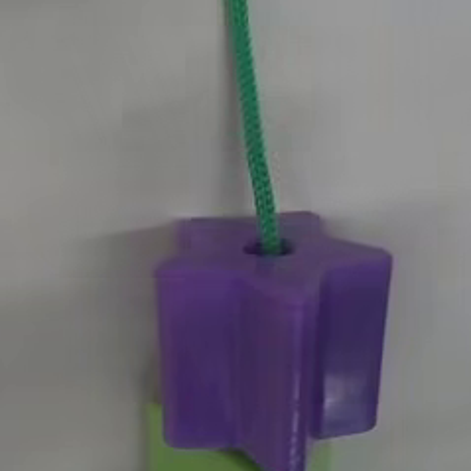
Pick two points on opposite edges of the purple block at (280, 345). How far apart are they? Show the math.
Real size ≈ 3.3 cm
Edges: (160, 333), (381, 356)
Apparent size = √((381 − 160)² + (356 − 333)²) = 222 px
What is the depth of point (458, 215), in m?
0.130
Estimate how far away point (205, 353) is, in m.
0.108
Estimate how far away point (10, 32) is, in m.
0.111
